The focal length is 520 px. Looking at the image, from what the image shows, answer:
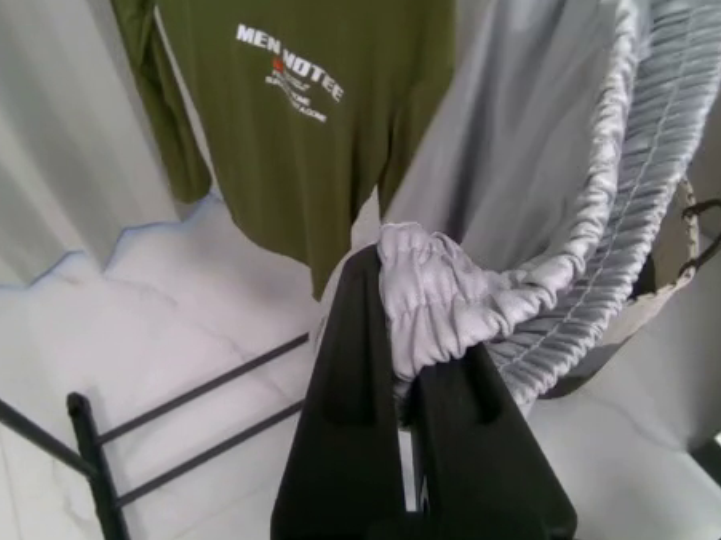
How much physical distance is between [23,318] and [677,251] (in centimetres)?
138.5

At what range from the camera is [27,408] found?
42.82 inches

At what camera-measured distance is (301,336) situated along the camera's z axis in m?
1.192

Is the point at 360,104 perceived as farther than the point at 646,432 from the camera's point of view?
No

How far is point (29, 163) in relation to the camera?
106.1cm

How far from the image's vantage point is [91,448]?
1017 mm

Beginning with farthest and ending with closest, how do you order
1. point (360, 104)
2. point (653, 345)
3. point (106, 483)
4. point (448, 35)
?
point (653, 345) → point (106, 483) → point (360, 104) → point (448, 35)

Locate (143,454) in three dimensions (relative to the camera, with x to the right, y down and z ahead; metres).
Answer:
(-0.445, 0.378, 1.038)

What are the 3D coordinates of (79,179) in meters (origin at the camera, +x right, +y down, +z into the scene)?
(-0.652, -0.209, 1.177)

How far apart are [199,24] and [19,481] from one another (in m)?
0.966

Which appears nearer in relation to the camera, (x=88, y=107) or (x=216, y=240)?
(x=88, y=107)

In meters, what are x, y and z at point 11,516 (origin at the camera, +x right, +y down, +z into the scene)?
(-0.675, 0.479, 0.967)

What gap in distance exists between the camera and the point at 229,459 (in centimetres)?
103.8

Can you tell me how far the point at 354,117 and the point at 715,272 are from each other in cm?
121.4

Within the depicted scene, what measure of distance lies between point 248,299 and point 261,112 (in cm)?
71.9

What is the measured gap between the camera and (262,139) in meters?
0.646

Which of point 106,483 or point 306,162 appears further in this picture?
point 106,483

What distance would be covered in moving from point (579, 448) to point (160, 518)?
33.16 inches

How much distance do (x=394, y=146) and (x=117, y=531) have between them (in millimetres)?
860

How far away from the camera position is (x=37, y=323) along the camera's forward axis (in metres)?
1.215

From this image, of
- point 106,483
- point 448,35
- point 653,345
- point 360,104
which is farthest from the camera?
point 653,345

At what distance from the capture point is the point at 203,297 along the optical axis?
1.269 m

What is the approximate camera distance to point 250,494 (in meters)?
0.999
